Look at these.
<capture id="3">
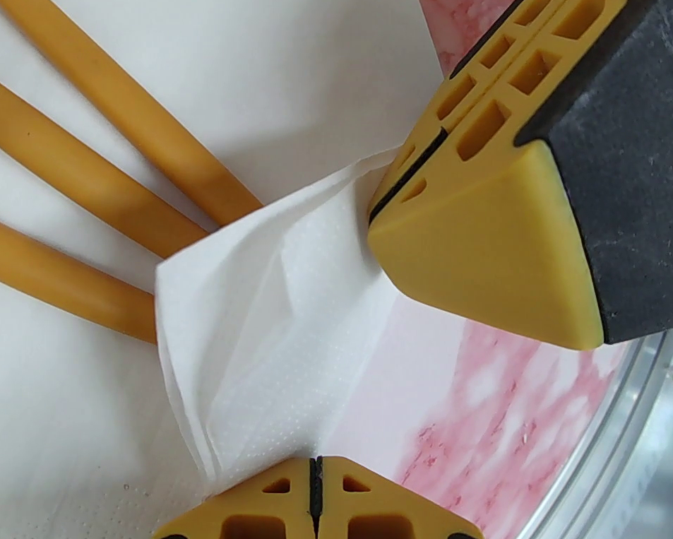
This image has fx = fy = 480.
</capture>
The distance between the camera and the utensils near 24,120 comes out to 6.2 cm.
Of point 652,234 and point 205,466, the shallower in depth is point 652,234.
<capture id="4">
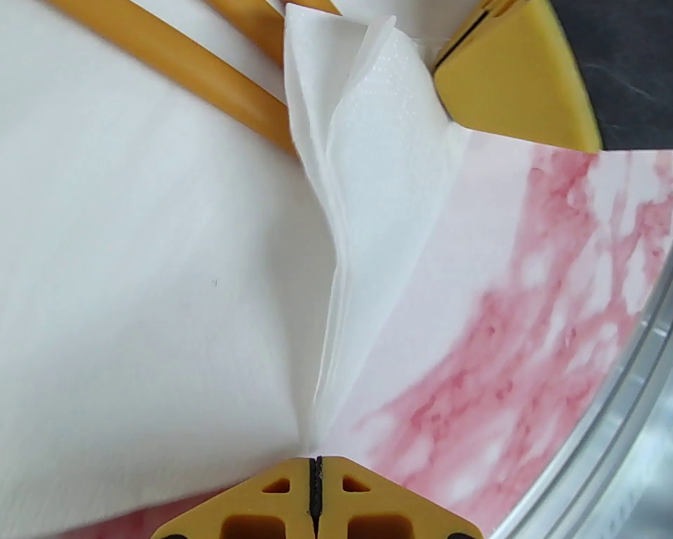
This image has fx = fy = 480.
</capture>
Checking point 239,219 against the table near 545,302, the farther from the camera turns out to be the table near 545,302.
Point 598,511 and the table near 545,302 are 13.9 cm apart.
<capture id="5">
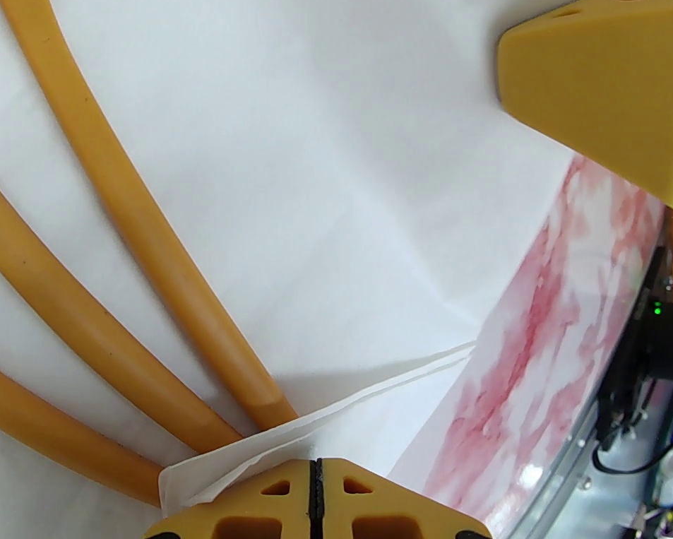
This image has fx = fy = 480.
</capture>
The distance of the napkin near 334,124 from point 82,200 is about 5.2 cm.
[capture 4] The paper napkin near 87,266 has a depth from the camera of 7.4 cm.
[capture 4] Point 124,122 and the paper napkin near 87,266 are 2.6 cm apart.
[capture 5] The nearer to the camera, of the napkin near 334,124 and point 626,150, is point 626,150.
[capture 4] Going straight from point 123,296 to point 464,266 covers 8.3 cm.
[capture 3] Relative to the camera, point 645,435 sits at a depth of 21.3 cm.
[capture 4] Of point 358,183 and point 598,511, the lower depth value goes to point 358,183.
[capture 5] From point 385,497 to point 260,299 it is 4.4 cm.
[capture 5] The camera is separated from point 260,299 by 9.1 cm.
